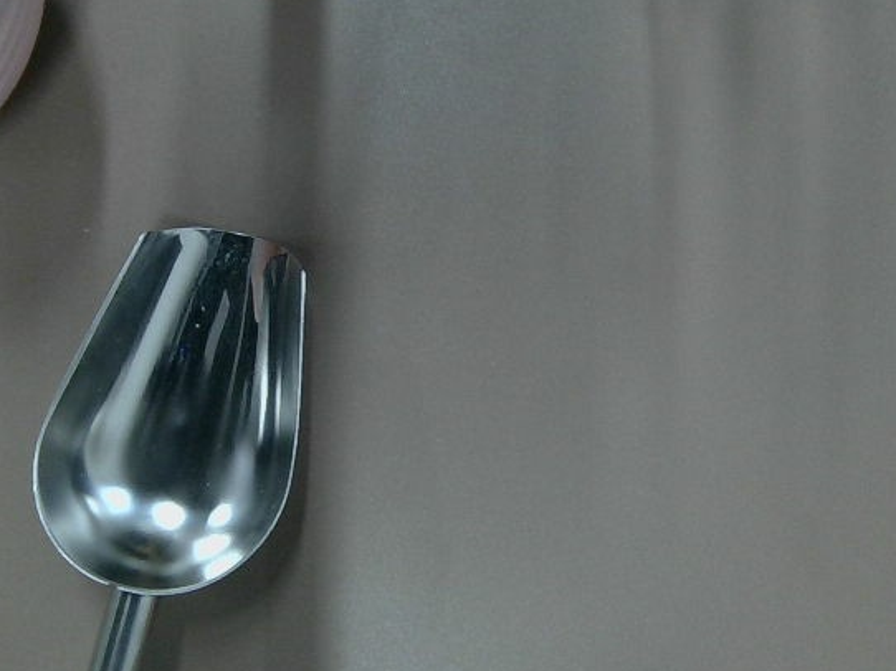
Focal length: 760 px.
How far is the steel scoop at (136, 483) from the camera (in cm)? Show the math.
Actual size ≈ 9.1 cm
Opposite edges: (40, 435), (262, 546)
Apparent size = √((262 − 40)² + (546 − 435)²) = 248 px
Depth = focal length × actual size ÷ apparent size = 760 × 9.1 ÷ 248 = 27.9 cm
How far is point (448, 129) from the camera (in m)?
0.30
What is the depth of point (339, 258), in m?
0.31
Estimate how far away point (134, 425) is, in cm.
27.6
